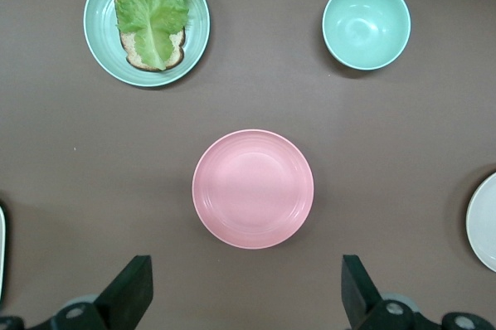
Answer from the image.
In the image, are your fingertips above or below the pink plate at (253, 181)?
The fingertips appear below the pink plate at (253, 181) in the image.
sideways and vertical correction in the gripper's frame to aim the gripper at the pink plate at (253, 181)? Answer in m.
To center the pink plate at (253, 181) on the tool axis, the gripper moves 0.015 m left and 0.039 m down.
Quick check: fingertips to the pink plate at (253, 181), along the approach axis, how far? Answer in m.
The forward distance from the fingertips along the gripper's pointing direction to the pink plate at (253, 181) is 0.380 m.
